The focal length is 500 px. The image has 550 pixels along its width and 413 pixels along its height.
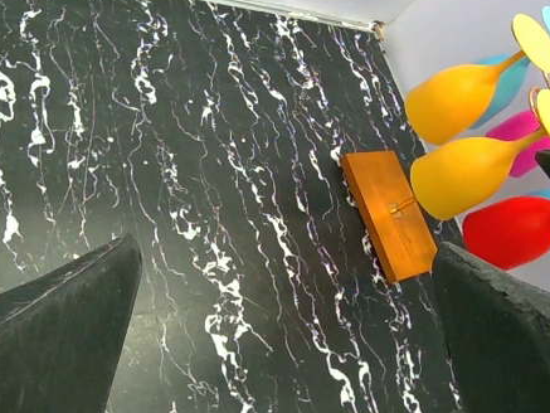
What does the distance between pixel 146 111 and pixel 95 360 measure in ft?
1.81

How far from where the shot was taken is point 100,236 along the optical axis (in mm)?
536

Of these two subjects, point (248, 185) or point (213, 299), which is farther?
point (248, 185)

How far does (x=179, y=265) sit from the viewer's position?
573 millimetres

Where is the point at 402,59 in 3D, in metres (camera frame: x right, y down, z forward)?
(0.271, -0.312, 1.030)

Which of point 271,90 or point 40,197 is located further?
point 271,90

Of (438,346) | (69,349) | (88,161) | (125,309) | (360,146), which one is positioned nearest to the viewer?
(69,349)

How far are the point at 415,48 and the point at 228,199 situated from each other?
23.25 inches

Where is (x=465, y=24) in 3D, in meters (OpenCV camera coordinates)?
(0.358, -0.343, 0.903)

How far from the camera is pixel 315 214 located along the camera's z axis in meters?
0.71

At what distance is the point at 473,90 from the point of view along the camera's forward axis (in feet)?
1.85

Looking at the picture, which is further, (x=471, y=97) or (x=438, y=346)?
(x=438, y=346)

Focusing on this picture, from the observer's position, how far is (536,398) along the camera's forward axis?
8.5cm

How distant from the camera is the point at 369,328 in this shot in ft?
2.24

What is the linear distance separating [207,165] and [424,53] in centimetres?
57.4

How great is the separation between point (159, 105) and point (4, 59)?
18.2 centimetres

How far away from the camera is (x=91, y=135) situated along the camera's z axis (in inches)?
22.77

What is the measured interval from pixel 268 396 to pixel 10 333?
52.0 cm

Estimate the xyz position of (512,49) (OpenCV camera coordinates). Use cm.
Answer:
(41.1, -27.0, 82.5)

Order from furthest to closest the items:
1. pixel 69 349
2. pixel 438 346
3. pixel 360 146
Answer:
pixel 360 146
pixel 438 346
pixel 69 349

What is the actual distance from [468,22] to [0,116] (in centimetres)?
79.1

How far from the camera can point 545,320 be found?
0.278 feet

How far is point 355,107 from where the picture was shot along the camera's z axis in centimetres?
87.2
